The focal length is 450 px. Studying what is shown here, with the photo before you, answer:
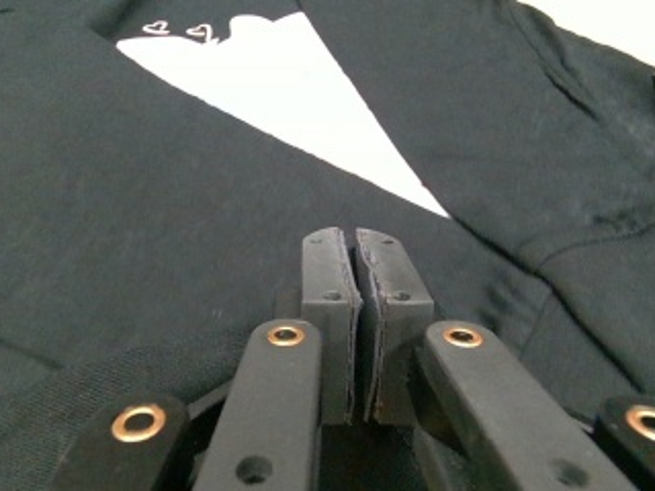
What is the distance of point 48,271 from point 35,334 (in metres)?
0.023

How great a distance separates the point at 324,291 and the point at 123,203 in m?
0.111

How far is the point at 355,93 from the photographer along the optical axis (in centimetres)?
21.8

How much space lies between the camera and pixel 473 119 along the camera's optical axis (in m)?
0.214

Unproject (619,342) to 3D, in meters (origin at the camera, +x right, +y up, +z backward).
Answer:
(0.091, -0.030, -0.142)

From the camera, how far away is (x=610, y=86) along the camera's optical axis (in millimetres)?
239

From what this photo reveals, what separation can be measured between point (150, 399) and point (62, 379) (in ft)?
0.167

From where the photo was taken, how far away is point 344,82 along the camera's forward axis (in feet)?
0.727

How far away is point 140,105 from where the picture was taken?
0.637 ft

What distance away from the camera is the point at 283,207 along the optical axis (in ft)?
0.552

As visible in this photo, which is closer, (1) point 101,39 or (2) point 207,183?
(2) point 207,183

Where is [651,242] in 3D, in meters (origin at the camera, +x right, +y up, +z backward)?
(0.119, 0.001, -0.167)

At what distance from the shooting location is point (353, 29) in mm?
254

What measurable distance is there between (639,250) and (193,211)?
163 mm

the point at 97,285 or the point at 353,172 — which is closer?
the point at 97,285

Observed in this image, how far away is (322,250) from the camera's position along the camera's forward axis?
0.328 ft

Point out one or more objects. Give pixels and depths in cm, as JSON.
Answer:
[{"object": "black shirt", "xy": [80, 205], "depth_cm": 16.0}]

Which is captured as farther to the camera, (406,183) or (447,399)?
(406,183)
